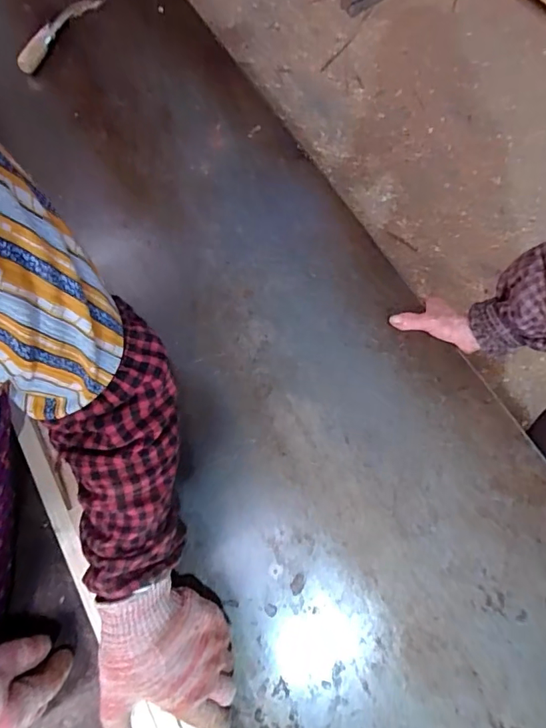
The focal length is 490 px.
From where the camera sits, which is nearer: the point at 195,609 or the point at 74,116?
the point at 195,609

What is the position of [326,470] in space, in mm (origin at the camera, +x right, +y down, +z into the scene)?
(61, 122, 559)

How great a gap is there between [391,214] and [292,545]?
1319mm

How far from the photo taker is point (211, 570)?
0.519m

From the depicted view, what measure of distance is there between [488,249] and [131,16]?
115.6 cm

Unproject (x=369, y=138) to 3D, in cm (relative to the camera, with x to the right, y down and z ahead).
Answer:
(34.0, -80.0, 174.1)

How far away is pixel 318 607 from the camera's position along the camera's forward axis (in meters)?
0.505

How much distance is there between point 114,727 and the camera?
422 millimetres

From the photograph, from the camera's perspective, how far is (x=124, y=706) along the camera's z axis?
41.8 cm

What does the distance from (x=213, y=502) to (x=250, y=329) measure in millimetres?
215

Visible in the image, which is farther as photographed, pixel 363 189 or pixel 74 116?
pixel 363 189

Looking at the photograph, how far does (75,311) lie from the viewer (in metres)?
0.263

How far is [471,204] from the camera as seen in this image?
63.24 inches

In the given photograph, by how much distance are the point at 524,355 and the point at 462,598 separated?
1064 millimetres

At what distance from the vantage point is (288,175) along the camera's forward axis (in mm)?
704

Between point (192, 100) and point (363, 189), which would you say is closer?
point (192, 100)

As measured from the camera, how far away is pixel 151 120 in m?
0.733

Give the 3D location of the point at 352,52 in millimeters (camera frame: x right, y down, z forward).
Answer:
(317, -1244, 1957)

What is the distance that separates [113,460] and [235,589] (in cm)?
22.8

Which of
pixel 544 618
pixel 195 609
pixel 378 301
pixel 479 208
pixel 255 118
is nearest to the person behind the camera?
pixel 195 609

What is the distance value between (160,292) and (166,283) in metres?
0.015

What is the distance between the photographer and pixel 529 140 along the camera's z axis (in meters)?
1.672

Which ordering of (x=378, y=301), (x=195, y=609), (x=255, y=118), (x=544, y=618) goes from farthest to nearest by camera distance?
1. (x=255, y=118)
2. (x=378, y=301)
3. (x=544, y=618)
4. (x=195, y=609)
